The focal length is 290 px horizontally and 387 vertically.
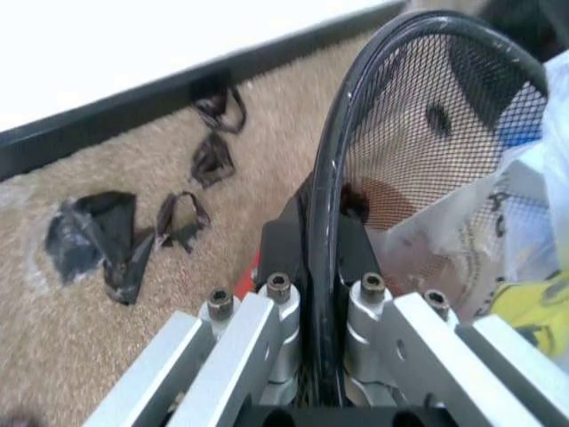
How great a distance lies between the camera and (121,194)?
0.330 metres

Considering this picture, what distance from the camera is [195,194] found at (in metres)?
0.365

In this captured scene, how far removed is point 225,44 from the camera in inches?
13.53

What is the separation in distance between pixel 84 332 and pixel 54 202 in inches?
4.26

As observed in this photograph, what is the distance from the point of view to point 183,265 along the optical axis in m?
0.338

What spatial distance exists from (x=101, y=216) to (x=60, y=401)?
0.455 feet

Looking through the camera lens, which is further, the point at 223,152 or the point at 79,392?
the point at 223,152

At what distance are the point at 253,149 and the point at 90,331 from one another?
0.254 metres

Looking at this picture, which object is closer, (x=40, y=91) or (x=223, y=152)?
(x=40, y=91)

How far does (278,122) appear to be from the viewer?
44.5 cm

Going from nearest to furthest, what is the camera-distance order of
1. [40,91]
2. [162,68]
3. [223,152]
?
[40,91]
[162,68]
[223,152]

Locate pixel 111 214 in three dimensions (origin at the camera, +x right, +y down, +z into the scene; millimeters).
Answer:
(-193, 0, 321)

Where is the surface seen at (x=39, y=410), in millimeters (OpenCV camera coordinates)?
(-221, 133, 260)

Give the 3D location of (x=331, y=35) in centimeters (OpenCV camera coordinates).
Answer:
(8.1, -22.9, 49.0)

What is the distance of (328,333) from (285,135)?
0.370m

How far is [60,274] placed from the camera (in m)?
0.290

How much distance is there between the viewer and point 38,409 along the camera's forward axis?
0.259 m

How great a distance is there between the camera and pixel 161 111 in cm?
35.3

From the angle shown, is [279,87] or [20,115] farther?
[279,87]

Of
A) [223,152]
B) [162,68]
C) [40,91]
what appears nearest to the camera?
[40,91]

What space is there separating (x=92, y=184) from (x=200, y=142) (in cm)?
13.0

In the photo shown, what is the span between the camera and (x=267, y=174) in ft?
1.359

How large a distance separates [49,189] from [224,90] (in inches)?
8.84
